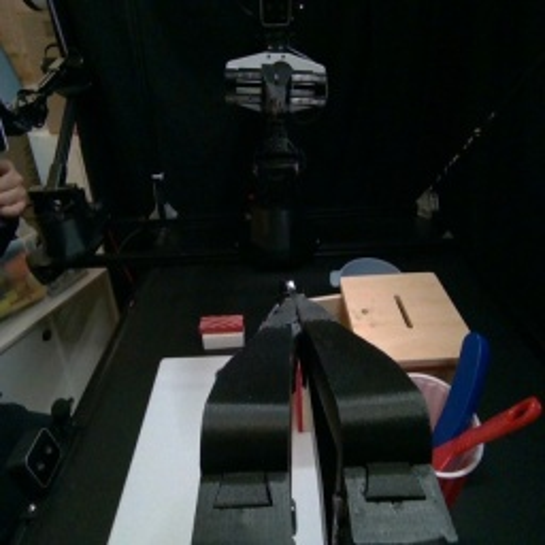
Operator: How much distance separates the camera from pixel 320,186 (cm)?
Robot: ~92.4 cm
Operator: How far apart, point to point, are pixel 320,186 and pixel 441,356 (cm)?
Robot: ~58.5 cm
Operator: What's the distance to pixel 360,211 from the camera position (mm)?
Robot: ~921 mm
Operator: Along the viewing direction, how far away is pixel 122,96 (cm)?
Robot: ~83.0 cm
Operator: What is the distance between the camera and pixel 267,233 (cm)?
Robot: ~65.4 cm
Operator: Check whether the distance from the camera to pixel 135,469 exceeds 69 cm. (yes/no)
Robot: no
